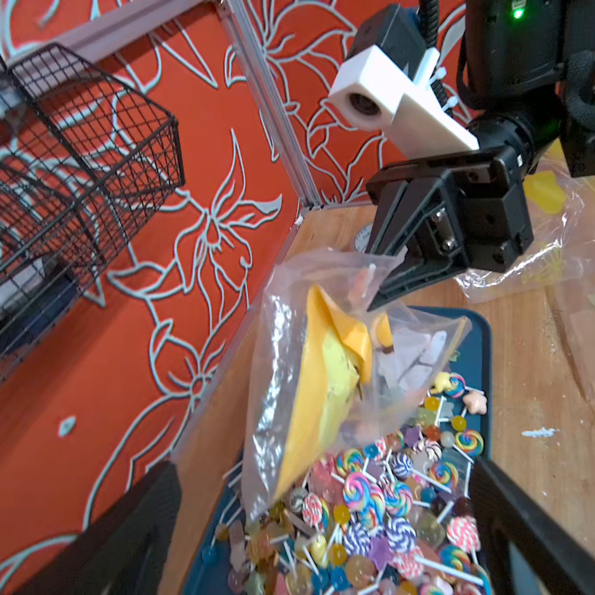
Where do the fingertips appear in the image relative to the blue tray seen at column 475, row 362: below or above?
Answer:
below
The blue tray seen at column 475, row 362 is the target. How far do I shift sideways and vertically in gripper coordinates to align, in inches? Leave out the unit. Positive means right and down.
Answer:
(7.0, 6.2)
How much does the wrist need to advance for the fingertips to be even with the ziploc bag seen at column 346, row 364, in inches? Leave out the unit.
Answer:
3.2
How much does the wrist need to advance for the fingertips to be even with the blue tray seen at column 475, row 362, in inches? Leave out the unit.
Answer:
9.6
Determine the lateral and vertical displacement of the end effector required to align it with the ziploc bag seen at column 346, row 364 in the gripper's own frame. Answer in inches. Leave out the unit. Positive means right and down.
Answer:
(0.5, 1.1)
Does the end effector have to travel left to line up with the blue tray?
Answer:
no
